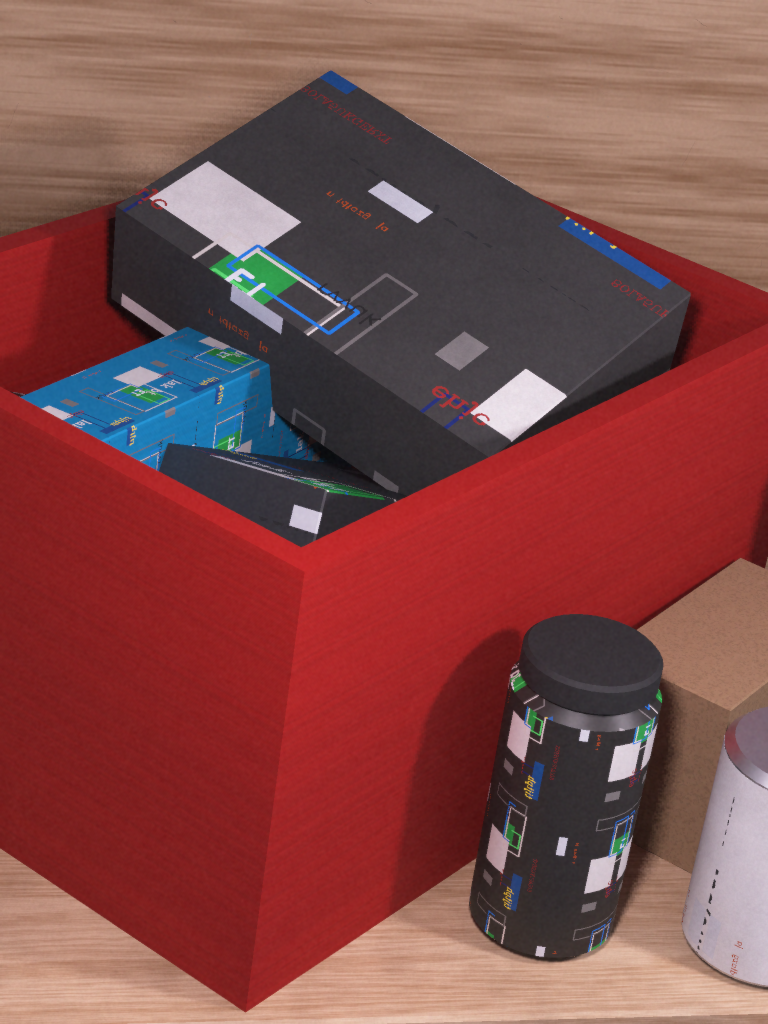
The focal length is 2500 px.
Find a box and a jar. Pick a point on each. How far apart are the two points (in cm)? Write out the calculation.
Box: pixel (391, 286), depth ≈ 117.5 cm
Jar: pixel (566, 785), depth ≈ 107.6 cm
Gap in the image plane ≈ 23.6 cm
Depth gap = 117.5 − 107.6 = 9.9 cm
Distance = √(gap in the image plane² + depth gap²) = √(23.6² + 9.9²) = 25.6 cm
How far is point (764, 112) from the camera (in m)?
1.663
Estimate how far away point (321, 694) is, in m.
1.012
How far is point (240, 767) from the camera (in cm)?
102.4
